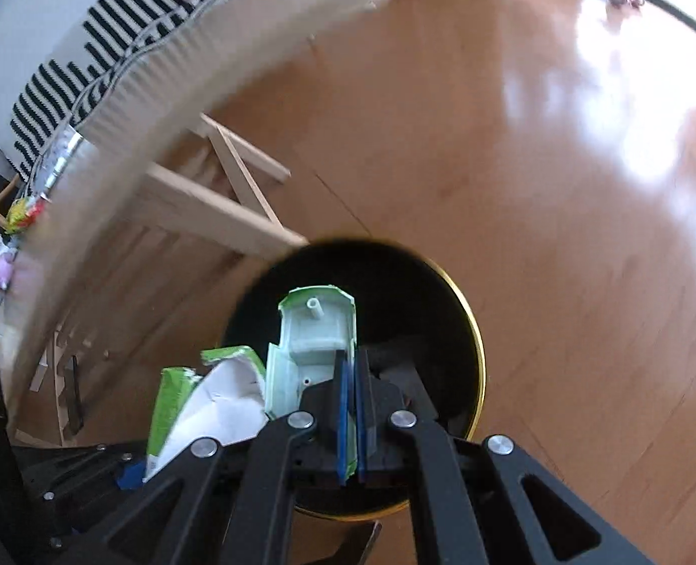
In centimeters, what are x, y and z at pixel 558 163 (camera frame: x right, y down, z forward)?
(42.9, -24.4, 48.7)

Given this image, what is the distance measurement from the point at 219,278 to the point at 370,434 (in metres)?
0.533

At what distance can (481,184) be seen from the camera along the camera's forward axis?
52.7 centimetres

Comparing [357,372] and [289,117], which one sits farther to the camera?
[289,117]

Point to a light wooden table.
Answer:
(208, 207)

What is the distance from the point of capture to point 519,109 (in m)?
0.560

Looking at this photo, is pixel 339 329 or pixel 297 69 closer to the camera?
pixel 339 329

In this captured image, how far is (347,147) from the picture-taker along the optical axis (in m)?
0.662

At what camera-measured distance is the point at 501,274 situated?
466 mm

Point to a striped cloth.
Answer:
(98,57)

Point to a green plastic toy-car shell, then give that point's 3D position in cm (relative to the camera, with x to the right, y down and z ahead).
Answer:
(311, 338), at (-1.6, 2.4, 13.1)

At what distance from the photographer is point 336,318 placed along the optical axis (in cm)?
13.5

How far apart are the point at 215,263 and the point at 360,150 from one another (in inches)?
15.43

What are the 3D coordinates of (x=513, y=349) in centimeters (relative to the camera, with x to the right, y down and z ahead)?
(25.9, 10.4, 42.6)

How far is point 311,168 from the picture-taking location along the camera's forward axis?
26.46 inches

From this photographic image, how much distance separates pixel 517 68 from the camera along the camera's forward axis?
0.607 meters

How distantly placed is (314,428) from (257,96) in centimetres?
112.4

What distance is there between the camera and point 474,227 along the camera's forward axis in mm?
505

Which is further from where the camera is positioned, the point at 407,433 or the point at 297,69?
the point at 297,69

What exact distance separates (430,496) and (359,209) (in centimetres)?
57.0
